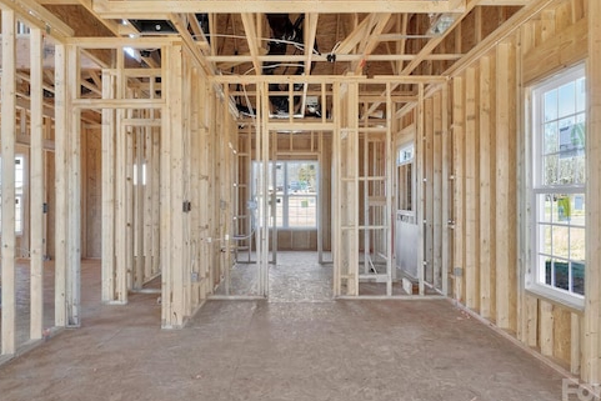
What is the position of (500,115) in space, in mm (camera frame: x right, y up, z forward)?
(2106, 900, 4333)

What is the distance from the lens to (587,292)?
10.2ft

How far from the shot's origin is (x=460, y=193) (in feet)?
17.7

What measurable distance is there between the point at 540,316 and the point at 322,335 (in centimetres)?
204

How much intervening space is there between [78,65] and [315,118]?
562 centimetres

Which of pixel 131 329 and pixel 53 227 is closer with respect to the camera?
pixel 131 329

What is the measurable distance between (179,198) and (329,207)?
20.7 feet

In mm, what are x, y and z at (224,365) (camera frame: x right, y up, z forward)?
(-648, -1394, 3503)

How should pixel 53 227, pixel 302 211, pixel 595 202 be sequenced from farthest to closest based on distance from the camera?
pixel 302 211
pixel 53 227
pixel 595 202

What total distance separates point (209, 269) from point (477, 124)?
4069 millimetres

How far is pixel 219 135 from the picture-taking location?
6.51 meters

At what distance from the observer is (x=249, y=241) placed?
906cm

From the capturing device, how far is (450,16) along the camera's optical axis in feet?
12.7

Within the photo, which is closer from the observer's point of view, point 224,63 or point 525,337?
point 525,337

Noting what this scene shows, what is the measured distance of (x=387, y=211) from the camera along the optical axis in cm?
575

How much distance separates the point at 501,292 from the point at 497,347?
663 mm

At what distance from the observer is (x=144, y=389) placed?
10.1ft

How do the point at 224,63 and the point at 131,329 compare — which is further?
the point at 224,63

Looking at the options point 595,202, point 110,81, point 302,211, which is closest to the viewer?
point 595,202

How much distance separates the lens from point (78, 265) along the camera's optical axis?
4.47 metres

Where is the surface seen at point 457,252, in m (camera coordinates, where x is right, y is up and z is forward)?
(2.09, -0.69, 5.53)

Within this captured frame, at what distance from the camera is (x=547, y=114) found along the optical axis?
383 centimetres

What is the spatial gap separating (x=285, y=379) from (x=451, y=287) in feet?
11.3
